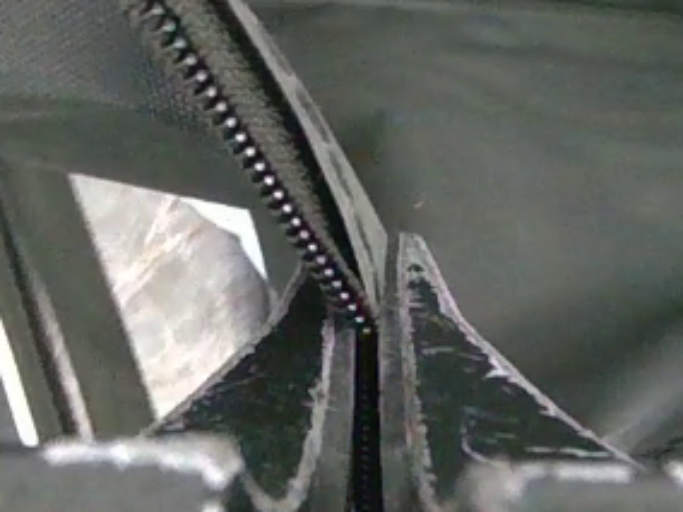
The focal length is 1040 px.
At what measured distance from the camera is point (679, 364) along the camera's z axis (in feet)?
0.969

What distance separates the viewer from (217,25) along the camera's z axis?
92mm

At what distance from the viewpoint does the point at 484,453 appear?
0.258ft

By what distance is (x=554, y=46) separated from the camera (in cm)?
30.2

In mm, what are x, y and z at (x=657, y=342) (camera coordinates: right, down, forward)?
(90, 24, 298)

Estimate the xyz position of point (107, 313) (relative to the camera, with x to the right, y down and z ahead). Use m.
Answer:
(-0.071, 0.017, 0.322)

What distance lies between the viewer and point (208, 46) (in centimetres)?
9.2

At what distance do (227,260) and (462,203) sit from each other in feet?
0.275

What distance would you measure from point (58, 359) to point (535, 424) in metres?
0.250

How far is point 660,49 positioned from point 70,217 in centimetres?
18.7

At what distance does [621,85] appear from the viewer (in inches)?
11.98

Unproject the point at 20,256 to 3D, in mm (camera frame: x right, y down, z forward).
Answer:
(-95, -1, 315)

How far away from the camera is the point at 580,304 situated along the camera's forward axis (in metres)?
0.298

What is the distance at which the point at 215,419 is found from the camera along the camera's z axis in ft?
0.285

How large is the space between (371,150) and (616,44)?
0.270ft

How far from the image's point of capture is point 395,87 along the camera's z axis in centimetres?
29.3
